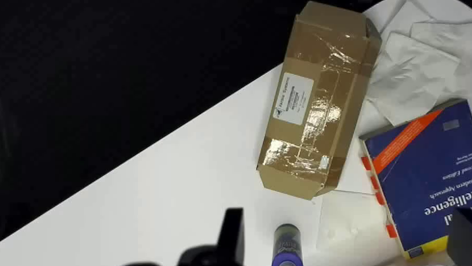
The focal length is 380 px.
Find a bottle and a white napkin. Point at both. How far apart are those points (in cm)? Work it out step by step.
Bottle: pixel (288, 262), depth ≈ 59.1 cm
White napkin: pixel (414, 67), depth ≈ 64.6 cm
Offset across the image ≈ 38.5 cm
Depth offset = 64.6 - 59.1 = 5.5 cm
Total distance = √(offset across the image² + depth offset²) = √(38.5² + 5.5²) = 38.9 cm
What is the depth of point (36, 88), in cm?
146.3
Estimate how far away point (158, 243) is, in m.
0.754
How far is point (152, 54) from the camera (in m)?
1.414
